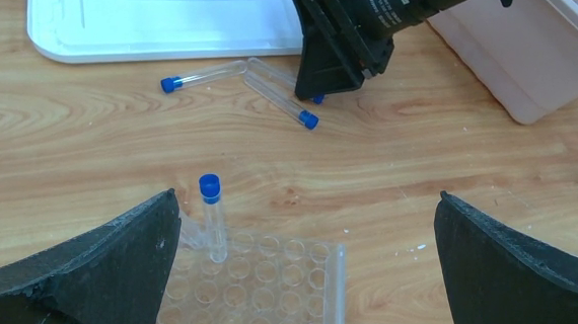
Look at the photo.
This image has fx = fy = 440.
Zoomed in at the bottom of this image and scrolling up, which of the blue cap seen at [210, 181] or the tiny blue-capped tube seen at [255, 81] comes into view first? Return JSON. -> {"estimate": "the blue cap"}
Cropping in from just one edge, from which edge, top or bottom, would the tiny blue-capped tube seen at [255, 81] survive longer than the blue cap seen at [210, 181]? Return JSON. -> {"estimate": "bottom"}
